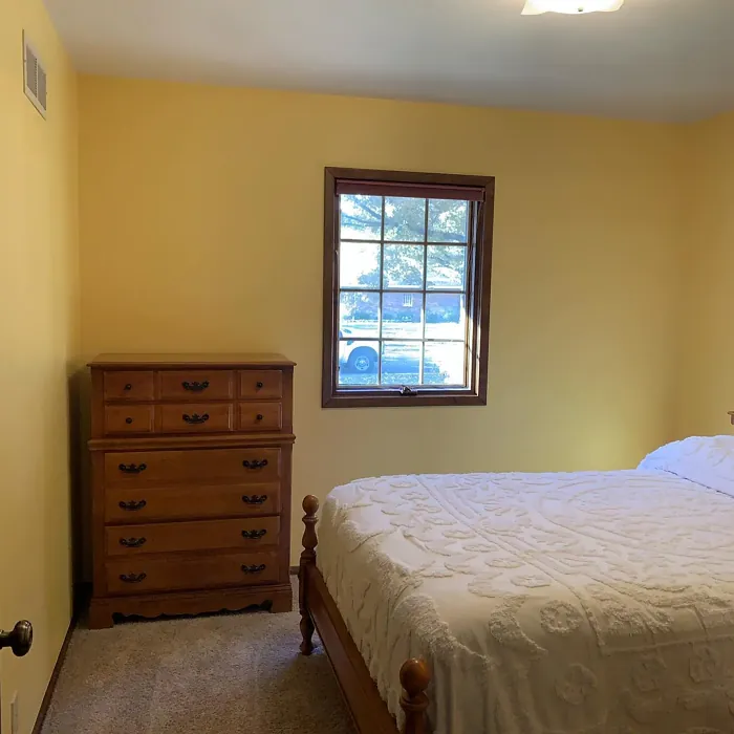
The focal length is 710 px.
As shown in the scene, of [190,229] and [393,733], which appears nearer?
[393,733]

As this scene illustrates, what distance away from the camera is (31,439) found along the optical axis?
92.6 inches

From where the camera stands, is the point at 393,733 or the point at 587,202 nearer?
the point at 393,733

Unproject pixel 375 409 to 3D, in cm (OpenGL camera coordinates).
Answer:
(5, -23, -388)

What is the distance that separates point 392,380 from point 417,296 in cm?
49

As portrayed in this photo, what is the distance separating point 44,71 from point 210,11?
626mm

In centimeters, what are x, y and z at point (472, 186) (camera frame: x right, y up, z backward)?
(57, 97, -385)

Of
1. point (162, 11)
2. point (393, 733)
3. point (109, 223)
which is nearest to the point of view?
point (393, 733)

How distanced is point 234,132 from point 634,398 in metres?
2.70

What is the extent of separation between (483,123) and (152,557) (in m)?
2.76

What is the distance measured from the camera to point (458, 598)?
182 cm

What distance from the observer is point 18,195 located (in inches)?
83.5

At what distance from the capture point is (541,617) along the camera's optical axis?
179 centimetres

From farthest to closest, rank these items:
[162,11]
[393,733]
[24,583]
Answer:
[162,11] → [24,583] → [393,733]

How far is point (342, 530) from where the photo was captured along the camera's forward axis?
2.52 meters

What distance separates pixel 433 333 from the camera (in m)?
4.00

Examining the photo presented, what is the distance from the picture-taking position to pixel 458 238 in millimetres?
3973

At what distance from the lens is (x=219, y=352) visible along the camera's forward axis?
3.63 metres

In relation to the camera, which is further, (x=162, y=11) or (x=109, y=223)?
(x=109, y=223)

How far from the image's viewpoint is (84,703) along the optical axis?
8.45 ft

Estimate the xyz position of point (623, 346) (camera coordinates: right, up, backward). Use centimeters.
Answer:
(150, 12, -417)

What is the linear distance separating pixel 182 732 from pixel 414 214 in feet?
8.84

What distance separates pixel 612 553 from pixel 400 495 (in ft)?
2.75
